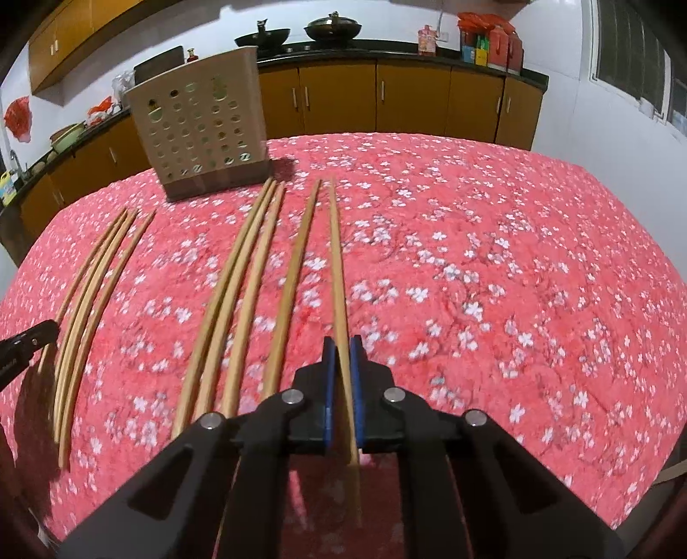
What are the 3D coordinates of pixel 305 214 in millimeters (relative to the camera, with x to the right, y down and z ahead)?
(-30, -52, 204)

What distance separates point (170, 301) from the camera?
15.4 centimetres

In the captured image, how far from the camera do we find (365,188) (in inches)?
9.34

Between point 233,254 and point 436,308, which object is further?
point 233,254

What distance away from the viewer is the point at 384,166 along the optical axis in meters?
0.270

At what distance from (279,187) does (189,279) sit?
4.72 inches

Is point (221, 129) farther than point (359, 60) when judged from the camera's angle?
No

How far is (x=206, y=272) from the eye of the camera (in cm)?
17.1

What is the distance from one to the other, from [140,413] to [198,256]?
12.4cm

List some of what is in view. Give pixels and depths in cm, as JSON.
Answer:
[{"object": "perforated holder", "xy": [202, 137], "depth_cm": 20.3}]

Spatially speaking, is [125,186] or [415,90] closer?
[125,186]

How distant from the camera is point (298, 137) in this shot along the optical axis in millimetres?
339

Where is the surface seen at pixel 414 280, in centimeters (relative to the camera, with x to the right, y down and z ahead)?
(4.5, 0.0, 16.1)

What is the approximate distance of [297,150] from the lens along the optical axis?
30.7cm

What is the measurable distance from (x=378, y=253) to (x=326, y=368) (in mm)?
101

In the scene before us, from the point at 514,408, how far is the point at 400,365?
0.068m

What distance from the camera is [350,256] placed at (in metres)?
0.176

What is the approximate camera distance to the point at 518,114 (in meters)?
1.164
